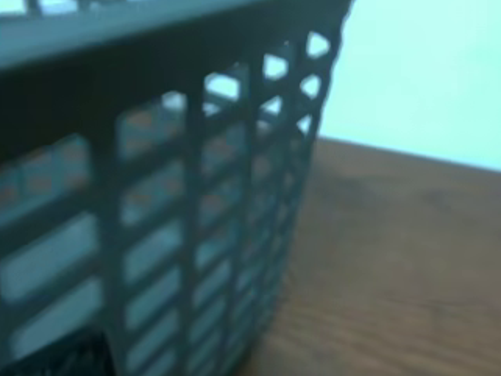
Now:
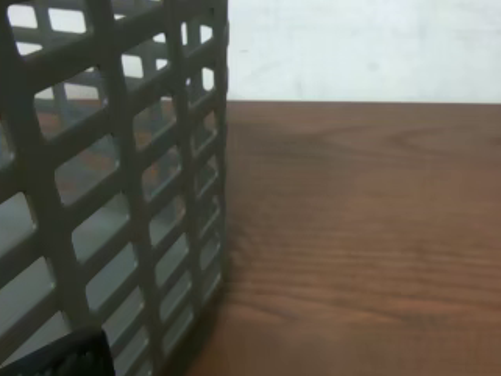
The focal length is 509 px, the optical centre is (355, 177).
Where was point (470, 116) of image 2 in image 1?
[500, 185]
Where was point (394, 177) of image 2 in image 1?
[422, 234]
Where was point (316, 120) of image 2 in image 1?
[358, 165]
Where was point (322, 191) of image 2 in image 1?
[356, 237]
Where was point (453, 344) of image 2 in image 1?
out of view
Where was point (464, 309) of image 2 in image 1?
[466, 373]
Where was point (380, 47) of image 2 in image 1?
[428, 107]
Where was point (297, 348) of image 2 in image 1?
out of view
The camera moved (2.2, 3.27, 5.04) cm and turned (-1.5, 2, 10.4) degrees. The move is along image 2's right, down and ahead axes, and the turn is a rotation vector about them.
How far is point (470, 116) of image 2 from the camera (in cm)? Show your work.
In image 1: (500, 185)
Lens distortion: small
With the camera's turn undone = (500, 185) rotated by (1.5, -2, -10.4) degrees = (479, 147)
Parallax in y = 147 - 116 = 31 px
Pixels from centre = 147 - 177 = -30 px
Depth = (focal length · move down - pixels from centre · move ahead) / parallax = (509 · 3.27 - (-30) · 5.04) / 31 = (1664.43 - (-151.2)) / 31 = 1815.63 / 31 = 58.6 cm
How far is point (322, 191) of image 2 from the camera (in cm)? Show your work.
In image 1: (356, 237)
Lens distortion: small
With the camera's turn undone = (356, 237) rotated by (1.5, -2, -10.4) degrees = (348, 224)
Parallax in y = 224 - 191 = 33 px
Pixels from centre = 224 - 177 = 47 px
Depth = (focal length · move down - pixels from centre · move ahead) / parallax = (509 · 3.27 - 47 · 5.04) / 33 = (1664.43 - 236.88) / 33 = 1427.55 / 33 = 43.3 cm
